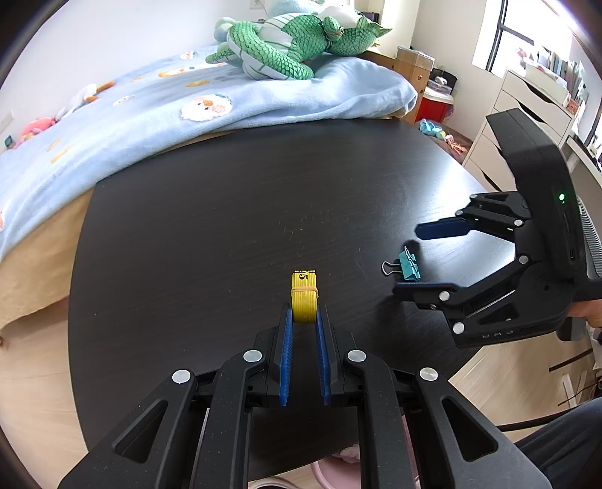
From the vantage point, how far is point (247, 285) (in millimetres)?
174

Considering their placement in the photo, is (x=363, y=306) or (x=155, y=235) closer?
(x=363, y=306)

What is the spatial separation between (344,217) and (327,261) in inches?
2.16

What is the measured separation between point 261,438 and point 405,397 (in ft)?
0.344

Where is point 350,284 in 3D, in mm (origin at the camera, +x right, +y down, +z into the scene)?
(37, 23, 180)

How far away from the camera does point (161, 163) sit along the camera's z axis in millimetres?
262

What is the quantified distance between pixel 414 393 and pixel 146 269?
0.699ft

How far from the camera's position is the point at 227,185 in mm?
238

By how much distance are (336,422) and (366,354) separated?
3.31 inches

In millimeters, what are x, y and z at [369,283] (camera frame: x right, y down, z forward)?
(53, 23, 182)

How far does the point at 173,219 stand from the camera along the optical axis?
20.7 cm

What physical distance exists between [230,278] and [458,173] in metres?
0.366

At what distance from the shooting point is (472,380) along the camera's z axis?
449mm

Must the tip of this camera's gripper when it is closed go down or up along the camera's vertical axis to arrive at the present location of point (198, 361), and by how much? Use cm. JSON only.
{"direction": "down", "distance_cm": 3.9}

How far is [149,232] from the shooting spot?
19.6cm

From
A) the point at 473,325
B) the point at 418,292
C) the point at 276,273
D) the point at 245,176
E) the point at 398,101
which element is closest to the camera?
the point at 473,325

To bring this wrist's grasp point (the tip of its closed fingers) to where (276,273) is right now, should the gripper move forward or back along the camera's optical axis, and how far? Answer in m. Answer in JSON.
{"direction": "forward", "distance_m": 0.051}

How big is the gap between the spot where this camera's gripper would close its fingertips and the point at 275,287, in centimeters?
5.0

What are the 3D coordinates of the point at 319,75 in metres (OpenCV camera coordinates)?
(0.034, -0.387, 0.387)

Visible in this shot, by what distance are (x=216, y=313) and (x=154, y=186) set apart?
19.3 centimetres

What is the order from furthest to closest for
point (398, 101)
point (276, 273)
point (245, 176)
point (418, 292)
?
point (398, 101), point (245, 176), point (276, 273), point (418, 292)

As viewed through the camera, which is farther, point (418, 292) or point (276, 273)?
point (276, 273)

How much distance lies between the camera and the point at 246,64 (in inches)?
14.02

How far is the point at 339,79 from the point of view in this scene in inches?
14.03

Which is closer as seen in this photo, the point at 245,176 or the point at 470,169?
the point at 245,176

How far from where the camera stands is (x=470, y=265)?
19.8 centimetres

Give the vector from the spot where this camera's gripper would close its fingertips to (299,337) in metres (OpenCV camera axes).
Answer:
(-0.003, 0.022, 0.023)
